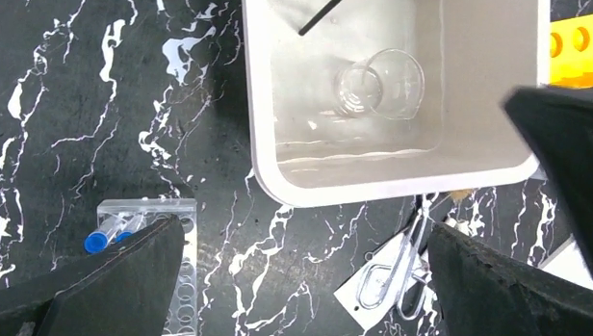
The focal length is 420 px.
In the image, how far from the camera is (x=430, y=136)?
40.2 cm

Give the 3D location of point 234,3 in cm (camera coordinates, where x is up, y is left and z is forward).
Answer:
(14.4, 5.4, 36.9)

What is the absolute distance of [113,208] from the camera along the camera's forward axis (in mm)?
327

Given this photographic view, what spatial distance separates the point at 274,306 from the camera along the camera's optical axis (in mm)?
406

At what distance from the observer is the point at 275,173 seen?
0.243 m

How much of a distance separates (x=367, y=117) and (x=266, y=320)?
22.1 centimetres

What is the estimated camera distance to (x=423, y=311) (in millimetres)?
452

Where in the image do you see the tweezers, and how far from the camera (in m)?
(411, 249), 0.437 m

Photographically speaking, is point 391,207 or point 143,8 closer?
point 143,8

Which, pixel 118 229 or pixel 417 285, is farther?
pixel 417 285

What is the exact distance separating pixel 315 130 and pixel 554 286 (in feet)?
1.049

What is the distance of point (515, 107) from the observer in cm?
15.8

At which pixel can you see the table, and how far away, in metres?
[53, 86], 0.339 metres

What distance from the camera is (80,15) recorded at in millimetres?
339

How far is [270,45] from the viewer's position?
378 millimetres

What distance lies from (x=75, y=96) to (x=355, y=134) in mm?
247

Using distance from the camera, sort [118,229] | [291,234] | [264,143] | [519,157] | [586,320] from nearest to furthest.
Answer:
1. [586,320]
2. [264,143]
3. [519,157]
4. [118,229]
5. [291,234]

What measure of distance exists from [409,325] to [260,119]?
0.325 metres

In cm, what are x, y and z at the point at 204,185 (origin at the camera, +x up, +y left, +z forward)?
(-1.6, 8.2, 37.8)
